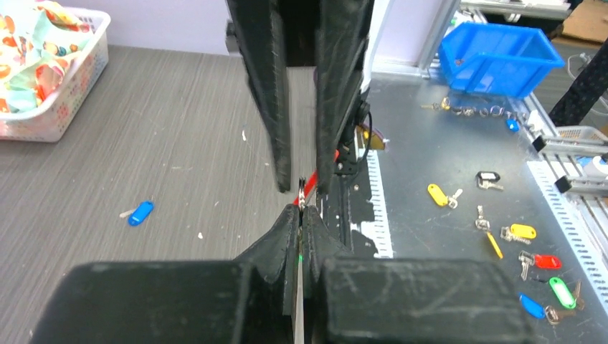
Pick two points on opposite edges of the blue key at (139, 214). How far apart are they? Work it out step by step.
Actual span ≈ 4.9 cm
Endpoints: (130, 225), (151, 202)
Span in pixels = √((151 − 130)² + (225 − 202)²) = 31 px
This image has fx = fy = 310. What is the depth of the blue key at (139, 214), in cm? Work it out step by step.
Depth = focal length × actual span ÷ span in pixels = 310 × 4.9 ÷ 31 = 49.0 cm
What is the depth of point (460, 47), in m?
0.841
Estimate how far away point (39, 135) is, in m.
0.560
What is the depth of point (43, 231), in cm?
48.7
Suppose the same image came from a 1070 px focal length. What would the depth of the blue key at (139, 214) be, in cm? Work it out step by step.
Depth = focal length × actual span ÷ span in pixels = 1070 × 4.9 ÷ 31 = 169.1 cm
